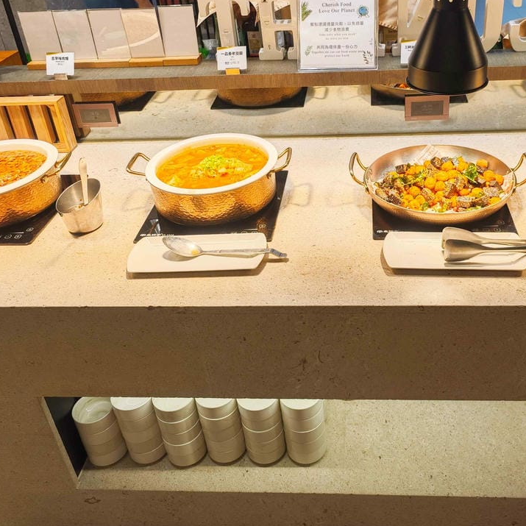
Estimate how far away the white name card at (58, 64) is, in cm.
165.6
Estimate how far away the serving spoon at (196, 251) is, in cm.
118.8
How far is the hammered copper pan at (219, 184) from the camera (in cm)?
140.5
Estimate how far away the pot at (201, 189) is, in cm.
140.5
